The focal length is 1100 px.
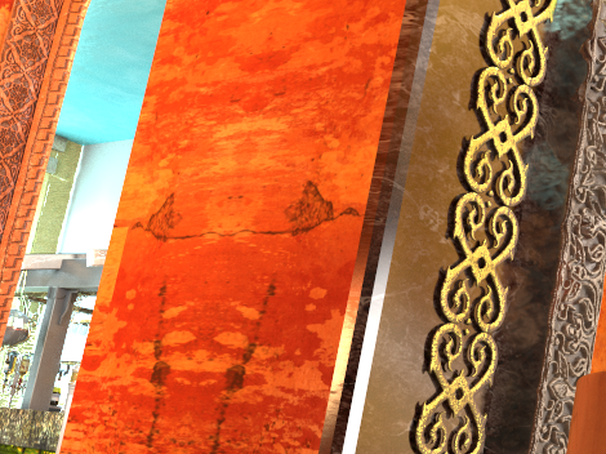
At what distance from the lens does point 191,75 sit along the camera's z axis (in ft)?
11.3

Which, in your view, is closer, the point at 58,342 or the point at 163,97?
the point at 163,97

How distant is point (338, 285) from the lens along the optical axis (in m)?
2.72

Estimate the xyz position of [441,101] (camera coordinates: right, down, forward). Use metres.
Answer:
(0.33, -0.32, 2.82)

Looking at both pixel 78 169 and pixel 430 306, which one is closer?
pixel 430 306

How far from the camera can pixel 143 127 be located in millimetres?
3573

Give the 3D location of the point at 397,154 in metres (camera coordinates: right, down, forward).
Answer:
(0.22, -0.18, 2.73)

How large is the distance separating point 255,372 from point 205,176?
65 centimetres

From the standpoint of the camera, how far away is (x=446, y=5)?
2.84 meters

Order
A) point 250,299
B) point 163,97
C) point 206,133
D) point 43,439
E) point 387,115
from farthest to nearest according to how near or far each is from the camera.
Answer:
point 43,439, point 163,97, point 206,133, point 250,299, point 387,115

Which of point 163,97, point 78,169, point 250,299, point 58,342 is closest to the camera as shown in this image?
point 250,299

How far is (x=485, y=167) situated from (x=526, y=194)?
0.58ft

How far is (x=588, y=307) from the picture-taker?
300 cm

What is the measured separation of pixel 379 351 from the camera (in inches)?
105

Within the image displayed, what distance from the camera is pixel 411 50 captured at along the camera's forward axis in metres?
2.78

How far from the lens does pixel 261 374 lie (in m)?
2.84

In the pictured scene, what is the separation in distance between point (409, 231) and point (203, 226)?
2.25 ft

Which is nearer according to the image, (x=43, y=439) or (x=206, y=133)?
(x=206, y=133)

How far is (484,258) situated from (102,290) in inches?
45.9

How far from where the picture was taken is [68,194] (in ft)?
47.8

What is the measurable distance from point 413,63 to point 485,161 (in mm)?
321

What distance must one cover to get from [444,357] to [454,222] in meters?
0.34

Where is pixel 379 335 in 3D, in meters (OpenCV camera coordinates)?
(0.17, 0.25, 2.66)
